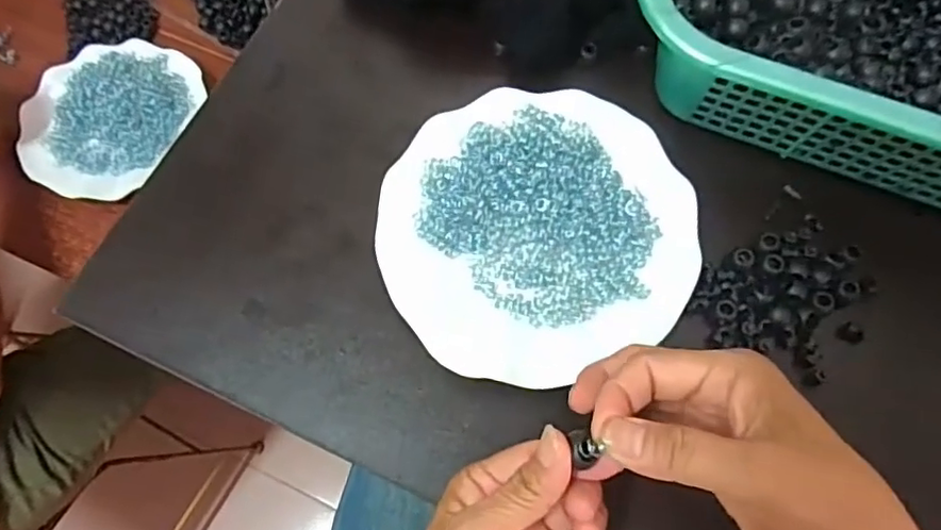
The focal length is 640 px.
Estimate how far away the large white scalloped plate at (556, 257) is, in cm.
38.8
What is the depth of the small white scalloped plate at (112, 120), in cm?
66.5
